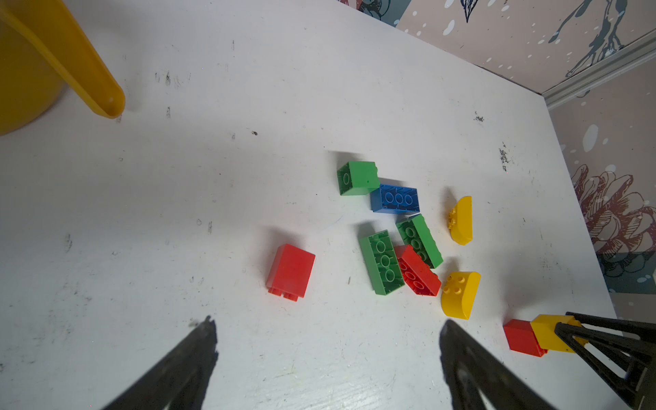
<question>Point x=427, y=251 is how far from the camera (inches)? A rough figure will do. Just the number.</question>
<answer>11</answer>
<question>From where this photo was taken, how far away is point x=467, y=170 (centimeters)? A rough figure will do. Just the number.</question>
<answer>42</answer>
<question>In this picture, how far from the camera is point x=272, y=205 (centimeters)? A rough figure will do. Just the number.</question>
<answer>25</answer>
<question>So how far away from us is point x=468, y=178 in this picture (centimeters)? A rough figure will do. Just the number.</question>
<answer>41</answer>
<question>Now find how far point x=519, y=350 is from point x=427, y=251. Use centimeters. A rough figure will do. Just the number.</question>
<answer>22</answer>
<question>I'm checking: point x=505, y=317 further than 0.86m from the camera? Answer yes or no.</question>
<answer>No.</answer>
